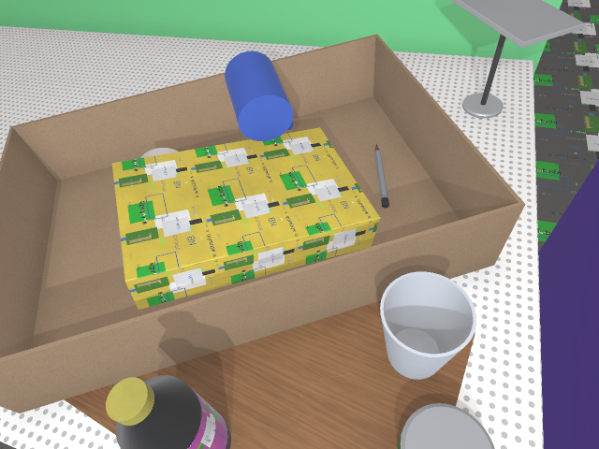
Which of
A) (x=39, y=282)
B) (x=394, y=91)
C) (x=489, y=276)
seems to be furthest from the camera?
(x=394, y=91)

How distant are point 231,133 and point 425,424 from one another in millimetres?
555

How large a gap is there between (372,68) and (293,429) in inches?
23.08

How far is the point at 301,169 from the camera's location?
52.8 centimetres

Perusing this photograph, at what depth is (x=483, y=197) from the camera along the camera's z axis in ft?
1.594

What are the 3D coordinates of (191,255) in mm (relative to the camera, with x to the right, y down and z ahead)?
(-115, 33, 425)

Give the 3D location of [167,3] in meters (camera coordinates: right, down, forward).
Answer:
(-0.308, -0.515, 0.930)

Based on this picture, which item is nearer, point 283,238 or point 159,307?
point 283,238

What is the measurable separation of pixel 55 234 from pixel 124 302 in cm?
19.5

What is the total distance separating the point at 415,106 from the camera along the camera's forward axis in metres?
0.595

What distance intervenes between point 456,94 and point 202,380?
0.640 metres

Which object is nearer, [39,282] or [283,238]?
[283,238]

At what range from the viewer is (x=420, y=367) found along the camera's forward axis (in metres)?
0.385

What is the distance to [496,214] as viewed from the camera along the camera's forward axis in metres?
0.419

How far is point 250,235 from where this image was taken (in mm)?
449

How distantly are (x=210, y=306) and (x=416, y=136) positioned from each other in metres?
0.412

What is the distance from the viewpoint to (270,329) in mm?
478

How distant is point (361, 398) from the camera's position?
43.2 centimetres

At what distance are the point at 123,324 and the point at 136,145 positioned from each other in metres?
0.404

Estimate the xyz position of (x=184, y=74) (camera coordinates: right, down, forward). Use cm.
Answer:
(-25.3, -33.2, 88.3)

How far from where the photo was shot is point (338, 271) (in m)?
0.419

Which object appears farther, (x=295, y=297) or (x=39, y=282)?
(x=39, y=282)

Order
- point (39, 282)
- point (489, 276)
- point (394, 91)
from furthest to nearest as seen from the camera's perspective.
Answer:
point (394, 91) → point (39, 282) → point (489, 276)
